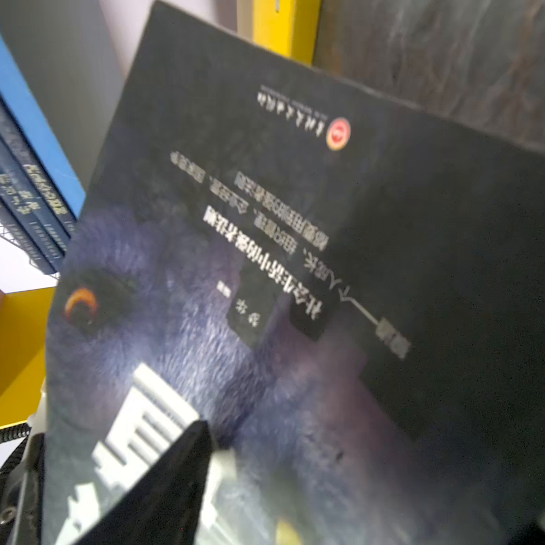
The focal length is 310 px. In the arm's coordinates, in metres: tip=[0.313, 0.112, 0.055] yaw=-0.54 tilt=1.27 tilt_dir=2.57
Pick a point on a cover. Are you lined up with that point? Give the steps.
Cover: at (330, 241)
Going straight down, the gripper lands at: (311, 437)
Offset right in the image ≈ -0.002 m
Offset up in the image ≈ 0.060 m
Image right, in the arm's axes = (cos(yaw), sin(yaw)) = (cos(-0.54), sin(-0.54)) = (0.858, -0.514)
Image up, in the arm's axes = (-sin(yaw), cos(yaw)) = (0.514, 0.858)
Move = offset right · image right + offset up · image up = -0.002 · (0.858, -0.514) + 0.060 · (0.514, 0.858) = (0.029, 0.053) m
Goal = tip + move = (0.313, 0.112) + (0.029, 0.053) = (0.342, 0.165) m
Distance to move = √(0.029² + 0.053²) = 0.060 m
Lined up (within 0.02 m)? 0.060 ≥ 0.02, so no
